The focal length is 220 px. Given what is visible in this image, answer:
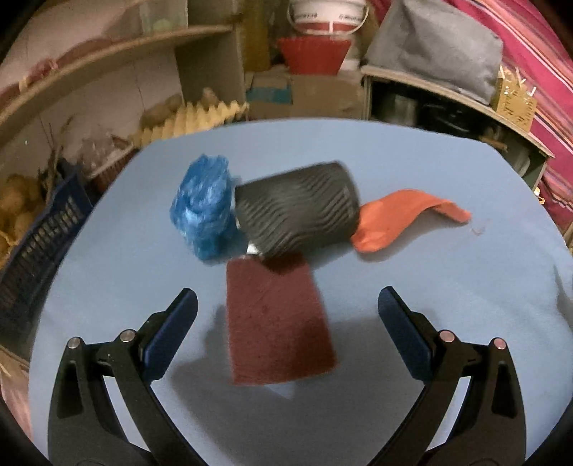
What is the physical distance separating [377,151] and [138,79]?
70.2 cm

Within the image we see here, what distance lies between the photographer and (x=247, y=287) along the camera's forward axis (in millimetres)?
132

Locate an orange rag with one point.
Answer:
(398, 219)

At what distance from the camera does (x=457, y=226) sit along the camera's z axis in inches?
6.61

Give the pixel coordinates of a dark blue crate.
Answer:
(39, 244)

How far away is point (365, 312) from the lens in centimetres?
12.7

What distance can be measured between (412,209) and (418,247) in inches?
1.34

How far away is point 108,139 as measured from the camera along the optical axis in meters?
0.357

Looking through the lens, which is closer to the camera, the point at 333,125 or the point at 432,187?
the point at 432,187

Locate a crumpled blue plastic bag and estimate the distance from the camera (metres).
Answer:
[204,206], 0.120 metres

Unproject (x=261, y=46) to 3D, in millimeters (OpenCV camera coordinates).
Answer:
(-91, -653, 590)

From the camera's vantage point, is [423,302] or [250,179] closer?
[423,302]

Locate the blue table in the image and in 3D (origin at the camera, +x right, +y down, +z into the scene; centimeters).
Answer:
(412, 287), at (8.9, 4.2, 13.5)

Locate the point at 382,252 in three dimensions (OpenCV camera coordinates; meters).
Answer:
(0.073, 0.019, 0.156)

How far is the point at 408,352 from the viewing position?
6.9 centimetres

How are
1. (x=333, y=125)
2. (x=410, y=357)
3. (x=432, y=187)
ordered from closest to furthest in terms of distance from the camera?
(x=410, y=357) < (x=432, y=187) < (x=333, y=125)

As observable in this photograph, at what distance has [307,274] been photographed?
13.7 cm

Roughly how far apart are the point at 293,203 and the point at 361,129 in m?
0.237

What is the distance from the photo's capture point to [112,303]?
0.133m

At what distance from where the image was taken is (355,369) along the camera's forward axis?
10.3cm

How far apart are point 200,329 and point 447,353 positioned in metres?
0.134
